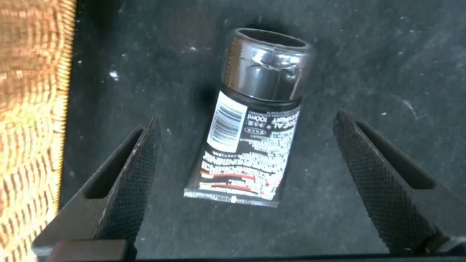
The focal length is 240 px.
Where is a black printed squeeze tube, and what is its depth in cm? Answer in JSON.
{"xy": [240, 166], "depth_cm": 15.7}
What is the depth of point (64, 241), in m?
0.060
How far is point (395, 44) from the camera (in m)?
0.147
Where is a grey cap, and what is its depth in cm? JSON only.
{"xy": [269, 57], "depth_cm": 11.0}
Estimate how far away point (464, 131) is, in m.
0.167
